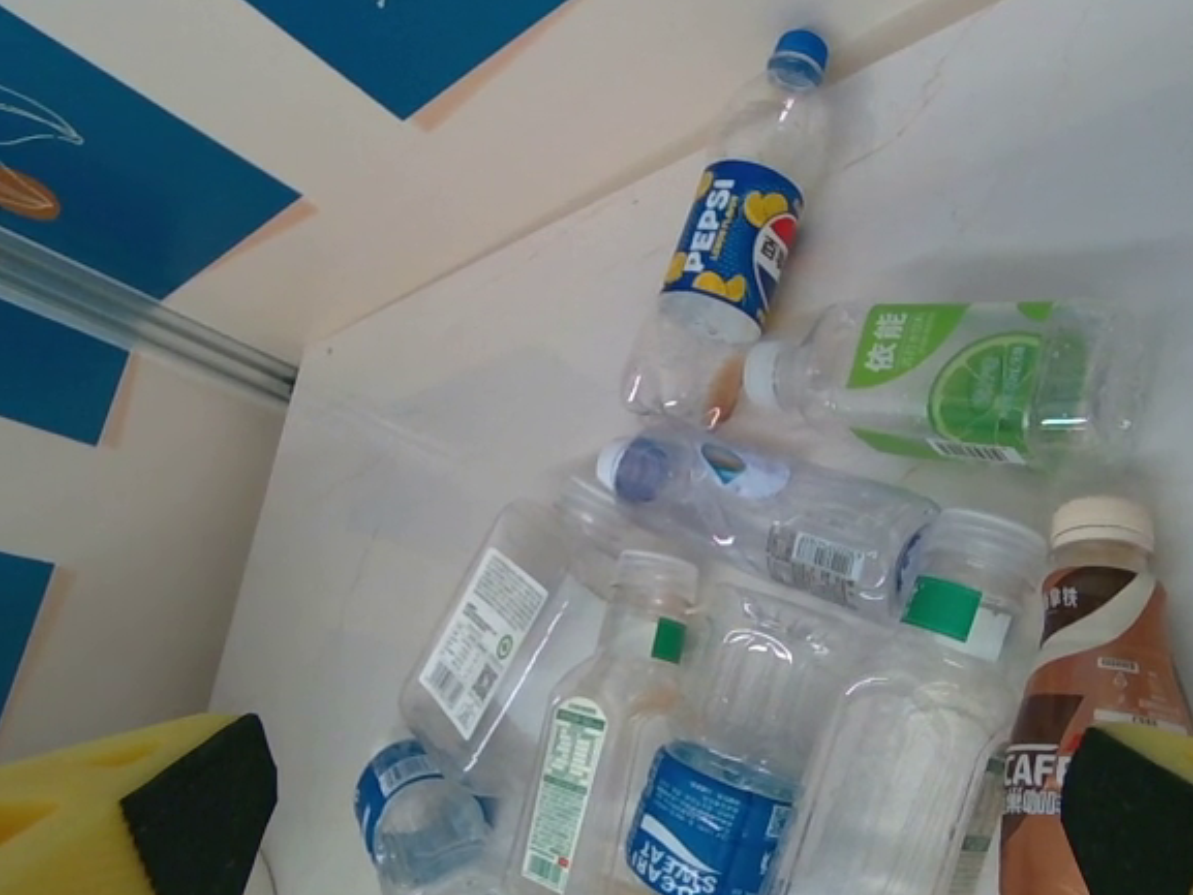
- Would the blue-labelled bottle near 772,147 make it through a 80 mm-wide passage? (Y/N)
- Y.
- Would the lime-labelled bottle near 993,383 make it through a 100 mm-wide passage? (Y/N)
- Y.
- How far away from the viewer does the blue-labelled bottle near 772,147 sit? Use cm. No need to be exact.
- Roughly 42 cm.
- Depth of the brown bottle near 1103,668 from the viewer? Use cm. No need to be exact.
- Roughly 25 cm.
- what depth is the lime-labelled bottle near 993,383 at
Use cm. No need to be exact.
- Roughly 29 cm.
